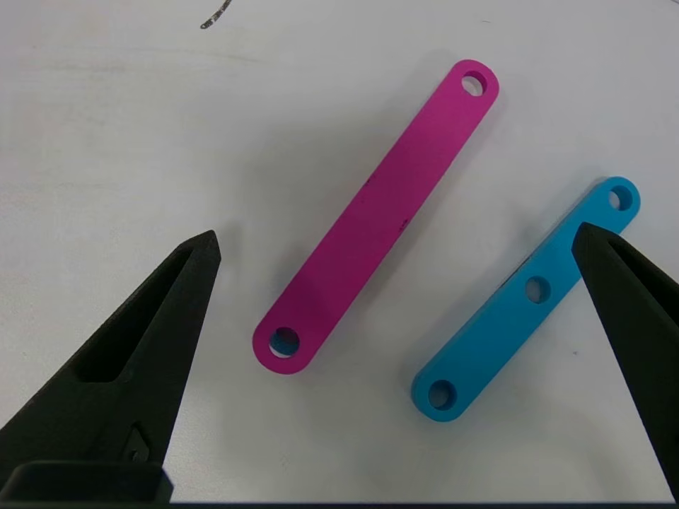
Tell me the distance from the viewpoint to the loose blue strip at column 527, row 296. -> 163 mm
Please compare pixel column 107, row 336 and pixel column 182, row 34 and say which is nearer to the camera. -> Pixel column 107, row 336
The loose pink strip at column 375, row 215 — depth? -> 152 mm
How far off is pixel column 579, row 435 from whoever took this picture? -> 160 mm
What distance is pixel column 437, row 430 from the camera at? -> 155 mm
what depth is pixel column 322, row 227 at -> 162 mm
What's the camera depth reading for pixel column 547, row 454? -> 158 mm
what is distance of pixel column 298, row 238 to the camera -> 160 mm
